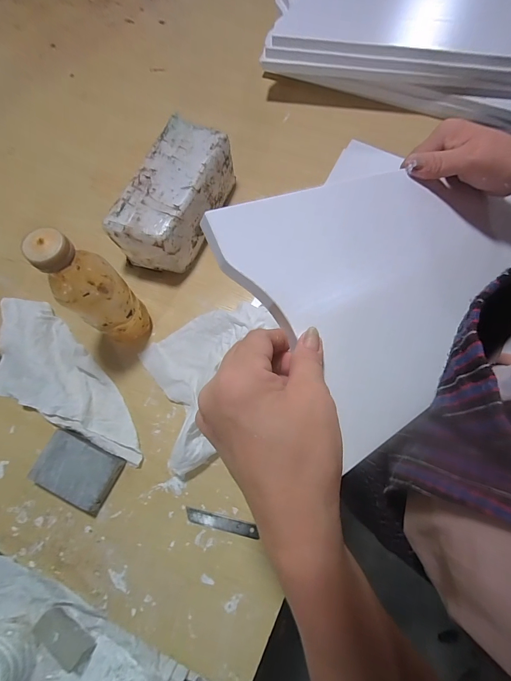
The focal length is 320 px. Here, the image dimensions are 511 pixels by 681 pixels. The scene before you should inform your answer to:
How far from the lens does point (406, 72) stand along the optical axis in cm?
54.1

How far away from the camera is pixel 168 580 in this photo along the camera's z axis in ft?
1.289

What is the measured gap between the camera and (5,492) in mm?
439

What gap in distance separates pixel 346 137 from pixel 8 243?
24.81 inches

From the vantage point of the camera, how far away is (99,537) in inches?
16.28

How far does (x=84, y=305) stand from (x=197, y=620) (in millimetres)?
394

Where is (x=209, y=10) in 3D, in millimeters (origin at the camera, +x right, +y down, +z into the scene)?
(-100, -747, 739)

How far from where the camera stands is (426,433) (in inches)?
9.29

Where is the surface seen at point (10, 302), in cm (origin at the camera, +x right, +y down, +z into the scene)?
(-36.3, -5.4, 49.1)

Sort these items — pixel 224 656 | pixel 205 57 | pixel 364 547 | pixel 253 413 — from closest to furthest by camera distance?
pixel 253 413, pixel 224 656, pixel 364 547, pixel 205 57

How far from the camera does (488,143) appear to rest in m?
0.260

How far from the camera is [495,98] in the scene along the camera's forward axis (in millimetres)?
547

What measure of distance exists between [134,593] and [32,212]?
2.047 feet

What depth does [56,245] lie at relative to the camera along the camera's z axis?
0.307 meters

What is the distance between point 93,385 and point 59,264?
21.5 centimetres

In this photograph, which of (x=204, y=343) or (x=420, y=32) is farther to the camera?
(x=420, y=32)

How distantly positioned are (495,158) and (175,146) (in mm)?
408

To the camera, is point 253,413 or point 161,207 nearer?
point 253,413

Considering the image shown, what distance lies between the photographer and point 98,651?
380 mm

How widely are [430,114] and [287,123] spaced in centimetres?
27.4

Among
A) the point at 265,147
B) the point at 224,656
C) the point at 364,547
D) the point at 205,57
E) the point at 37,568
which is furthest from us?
the point at 205,57

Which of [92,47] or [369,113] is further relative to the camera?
[92,47]

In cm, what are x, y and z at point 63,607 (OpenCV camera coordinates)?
(-23.7, 33.4, 39.8)
